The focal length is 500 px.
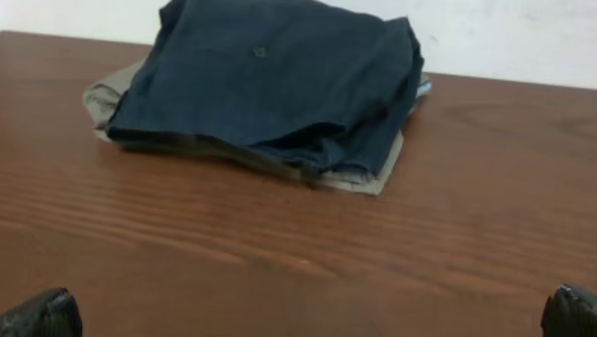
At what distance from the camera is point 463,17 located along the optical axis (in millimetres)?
554

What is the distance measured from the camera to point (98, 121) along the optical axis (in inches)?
17.37

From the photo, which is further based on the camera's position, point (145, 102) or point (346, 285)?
point (145, 102)

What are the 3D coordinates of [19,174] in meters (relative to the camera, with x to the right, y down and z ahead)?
(-0.232, 0.005, 0.417)

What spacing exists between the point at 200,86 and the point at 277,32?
0.11m

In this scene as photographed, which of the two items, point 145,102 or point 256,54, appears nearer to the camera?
point 145,102

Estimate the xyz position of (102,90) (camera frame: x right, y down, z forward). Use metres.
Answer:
(-0.176, -0.070, 0.445)

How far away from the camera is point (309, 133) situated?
14.24 inches

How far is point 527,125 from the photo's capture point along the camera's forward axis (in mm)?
495

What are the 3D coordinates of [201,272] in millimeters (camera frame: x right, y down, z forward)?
(-63, 67, 331)

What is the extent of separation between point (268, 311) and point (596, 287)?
0.706 feet

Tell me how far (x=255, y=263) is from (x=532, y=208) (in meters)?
0.22

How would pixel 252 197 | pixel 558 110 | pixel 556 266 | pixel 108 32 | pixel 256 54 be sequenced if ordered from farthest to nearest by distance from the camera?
1. pixel 108 32
2. pixel 558 110
3. pixel 256 54
4. pixel 252 197
5. pixel 556 266

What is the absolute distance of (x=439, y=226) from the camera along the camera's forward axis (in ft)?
1.22

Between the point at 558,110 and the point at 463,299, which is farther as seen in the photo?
the point at 558,110

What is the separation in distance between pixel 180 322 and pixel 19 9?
1.857 feet

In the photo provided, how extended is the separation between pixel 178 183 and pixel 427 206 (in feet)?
0.66

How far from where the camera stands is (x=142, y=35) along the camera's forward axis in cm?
65.0

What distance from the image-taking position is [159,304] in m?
0.31

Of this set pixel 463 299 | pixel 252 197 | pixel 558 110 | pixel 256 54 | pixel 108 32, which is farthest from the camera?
pixel 108 32

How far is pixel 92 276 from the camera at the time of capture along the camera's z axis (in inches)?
12.91

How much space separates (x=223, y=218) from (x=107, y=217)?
0.281ft

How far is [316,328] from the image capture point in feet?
0.97
